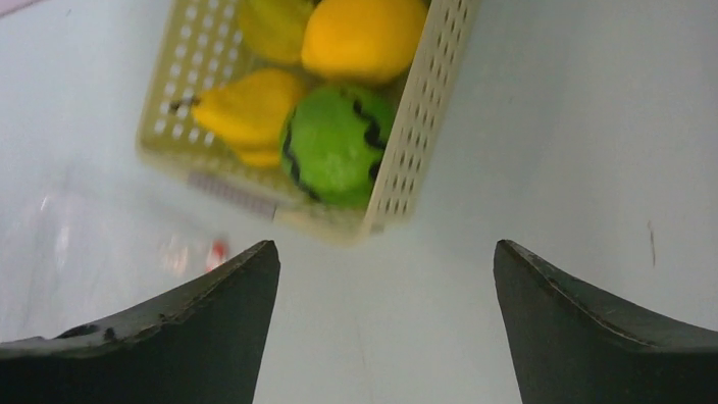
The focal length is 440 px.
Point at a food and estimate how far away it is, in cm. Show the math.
Pixel: (340, 123)
Edge pixels: (315, 199), (352, 85)
Apparent size = sqrt((352 - 315)^2 + (199 - 85)^2) = 120 px
True size ≈ 7.7 cm
Depth = focal length * true size / apparent size = 440 * 7.7 / 120 = 28.2 cm
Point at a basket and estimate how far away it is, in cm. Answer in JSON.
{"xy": [204, 57], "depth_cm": 34.5}
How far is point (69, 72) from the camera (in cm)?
51.4
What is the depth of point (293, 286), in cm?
35.9
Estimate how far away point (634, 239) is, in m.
0.262
